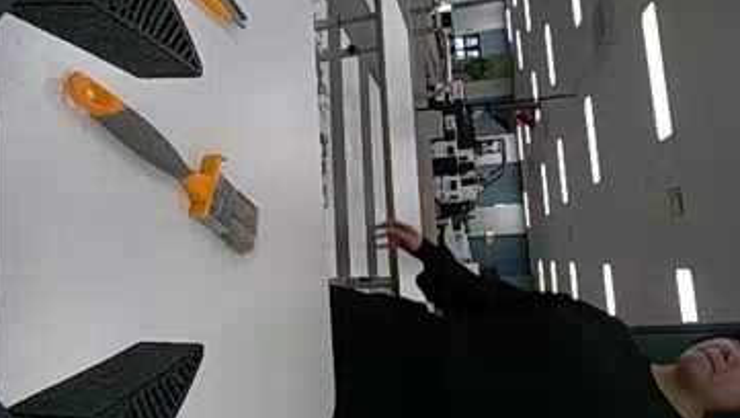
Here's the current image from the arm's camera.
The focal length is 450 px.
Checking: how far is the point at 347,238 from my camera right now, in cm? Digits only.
341.3
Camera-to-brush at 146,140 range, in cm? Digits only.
31.0
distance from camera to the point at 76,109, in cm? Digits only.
27.4
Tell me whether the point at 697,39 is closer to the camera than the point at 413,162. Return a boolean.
False
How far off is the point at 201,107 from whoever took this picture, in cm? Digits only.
40.5
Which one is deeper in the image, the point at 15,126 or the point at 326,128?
point at 326,128
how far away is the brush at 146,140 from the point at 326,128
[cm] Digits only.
288.6
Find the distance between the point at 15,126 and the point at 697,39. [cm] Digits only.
437.4
